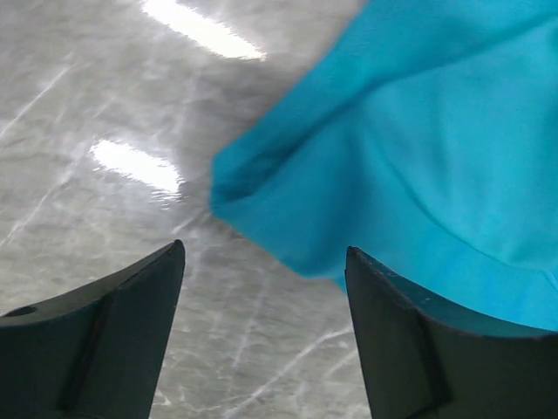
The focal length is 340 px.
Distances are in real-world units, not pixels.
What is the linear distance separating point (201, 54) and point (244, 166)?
6.2 centimetres

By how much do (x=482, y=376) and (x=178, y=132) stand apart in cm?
17.4

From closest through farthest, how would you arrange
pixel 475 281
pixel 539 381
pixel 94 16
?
pixel 539 381, pixel 94 16, pixel 475 281

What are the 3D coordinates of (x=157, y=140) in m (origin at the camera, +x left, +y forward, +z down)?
(0.066, 0.187, -0.039)

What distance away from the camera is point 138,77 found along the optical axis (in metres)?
0.175

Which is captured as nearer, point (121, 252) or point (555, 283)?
point (121, 252)

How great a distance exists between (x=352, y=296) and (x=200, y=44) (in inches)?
5.62

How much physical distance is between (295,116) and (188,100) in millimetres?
58

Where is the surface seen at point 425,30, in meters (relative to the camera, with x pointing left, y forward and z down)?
(-0.080, 0.181, -0.097)

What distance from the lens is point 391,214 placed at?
0.669 ft

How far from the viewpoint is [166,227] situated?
0.674 feet

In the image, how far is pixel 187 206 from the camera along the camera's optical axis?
0.202 meters

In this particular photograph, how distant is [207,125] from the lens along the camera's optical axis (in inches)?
7.38

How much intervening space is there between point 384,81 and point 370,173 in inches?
2.00

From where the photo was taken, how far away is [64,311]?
75 millimetres

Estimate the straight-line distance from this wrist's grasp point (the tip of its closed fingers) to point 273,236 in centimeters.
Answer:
5.4

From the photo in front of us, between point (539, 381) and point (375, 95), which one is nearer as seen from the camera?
point (539, 381)

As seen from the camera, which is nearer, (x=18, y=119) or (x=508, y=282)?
(x=18, y=119)

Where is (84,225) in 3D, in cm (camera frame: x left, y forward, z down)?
(11.4, 19.9, 0.8)

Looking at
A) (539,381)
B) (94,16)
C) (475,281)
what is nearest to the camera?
(539,381)

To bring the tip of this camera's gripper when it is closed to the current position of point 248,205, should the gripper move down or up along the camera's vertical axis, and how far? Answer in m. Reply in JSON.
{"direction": "up", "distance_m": 0.021}

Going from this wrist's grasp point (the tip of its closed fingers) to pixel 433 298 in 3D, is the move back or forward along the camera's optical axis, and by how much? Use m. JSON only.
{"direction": "back", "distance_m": 0.059}

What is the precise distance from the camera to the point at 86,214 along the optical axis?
0.197 m

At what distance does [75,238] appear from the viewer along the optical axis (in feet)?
0.660

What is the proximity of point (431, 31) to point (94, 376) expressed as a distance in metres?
0.211

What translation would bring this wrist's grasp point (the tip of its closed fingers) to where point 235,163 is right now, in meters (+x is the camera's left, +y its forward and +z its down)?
(0.018, 0.045, -0.045)

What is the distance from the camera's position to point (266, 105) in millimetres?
187
